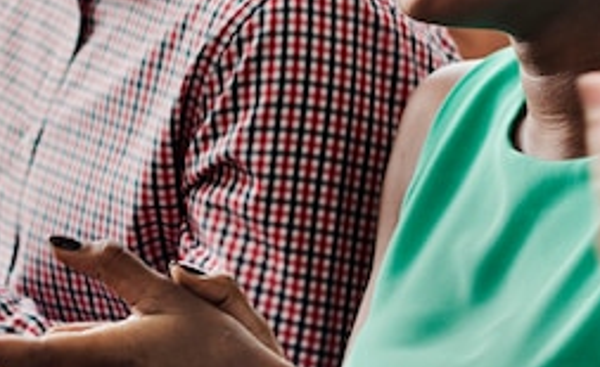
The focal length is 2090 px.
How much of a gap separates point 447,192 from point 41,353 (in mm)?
346

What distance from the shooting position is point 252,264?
4.41 ft

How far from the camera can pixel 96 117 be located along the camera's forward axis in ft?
4.86

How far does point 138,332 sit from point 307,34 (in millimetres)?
385

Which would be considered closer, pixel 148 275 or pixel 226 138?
pixel 148 275

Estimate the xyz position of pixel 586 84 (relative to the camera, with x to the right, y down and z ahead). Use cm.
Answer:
(11, -4, 84)

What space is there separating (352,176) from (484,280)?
182 mm

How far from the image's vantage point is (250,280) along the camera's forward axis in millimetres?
1344

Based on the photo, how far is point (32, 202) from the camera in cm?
152

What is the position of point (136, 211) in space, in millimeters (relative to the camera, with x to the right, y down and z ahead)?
(-112, 20, 1422)

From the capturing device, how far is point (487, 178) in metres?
1.24

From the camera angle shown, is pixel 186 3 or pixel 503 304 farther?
pixel 186 3

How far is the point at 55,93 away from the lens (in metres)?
1.55

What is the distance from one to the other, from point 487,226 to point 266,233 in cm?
18

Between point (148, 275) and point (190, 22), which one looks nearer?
point (148, 275)

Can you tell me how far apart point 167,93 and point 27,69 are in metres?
0.24

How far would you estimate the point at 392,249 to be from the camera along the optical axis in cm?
128

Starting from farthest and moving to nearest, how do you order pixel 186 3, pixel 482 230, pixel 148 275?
pixel 186 3 > pixel 482 230 > pixel 148 275

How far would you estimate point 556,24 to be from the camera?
1.18m

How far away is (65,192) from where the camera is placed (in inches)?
58.6

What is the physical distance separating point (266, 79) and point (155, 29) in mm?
139

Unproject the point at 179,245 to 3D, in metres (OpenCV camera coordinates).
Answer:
(-0.08, 0.04, 1.43)

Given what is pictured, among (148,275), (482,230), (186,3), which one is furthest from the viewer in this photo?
(186,3)
